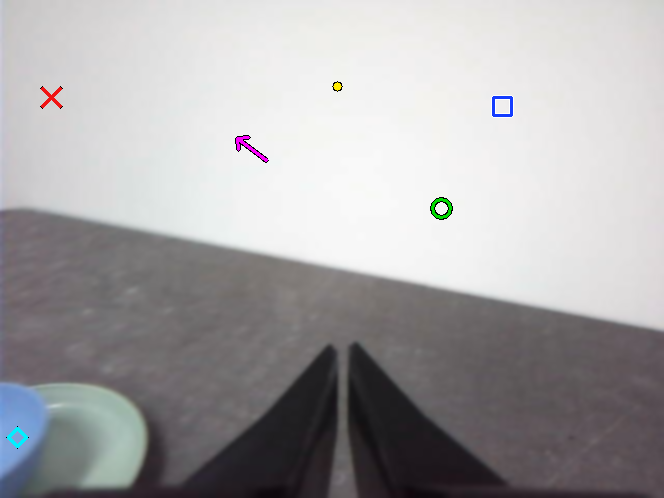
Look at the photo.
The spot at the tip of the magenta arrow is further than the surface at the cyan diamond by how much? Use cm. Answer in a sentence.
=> In this image, the spot at the tip of the magenta arrow is behind the surface at the cyan diamond by roughly 37.3 cm.
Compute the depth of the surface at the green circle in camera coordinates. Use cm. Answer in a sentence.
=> In camera coordinates, the surface at the green circle has a depth of 74.5 cm.
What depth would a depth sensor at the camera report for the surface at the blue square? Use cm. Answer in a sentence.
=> Relative to the camera, the surface at the blue square sits at a depth of 66.9 cm.
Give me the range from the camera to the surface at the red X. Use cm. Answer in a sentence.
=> From where the picture was taken, the surface at the red X is about 83.5 cm away.
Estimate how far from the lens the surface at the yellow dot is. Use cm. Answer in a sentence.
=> The distance between the camera and the surface at the yellow dot comes out to 71.3 cm.
